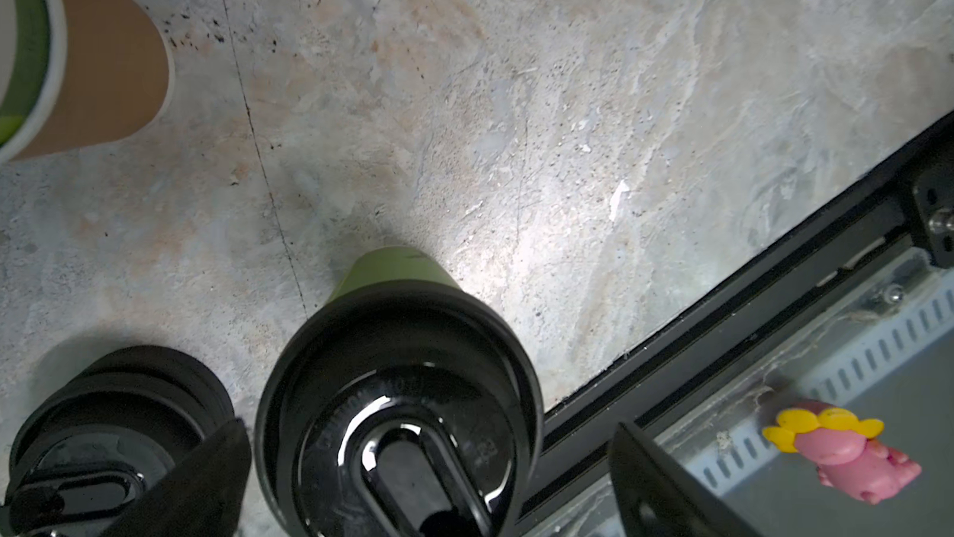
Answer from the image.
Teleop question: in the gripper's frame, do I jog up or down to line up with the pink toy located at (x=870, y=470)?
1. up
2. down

2

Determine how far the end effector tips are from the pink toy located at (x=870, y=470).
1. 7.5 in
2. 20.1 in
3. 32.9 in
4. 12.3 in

4

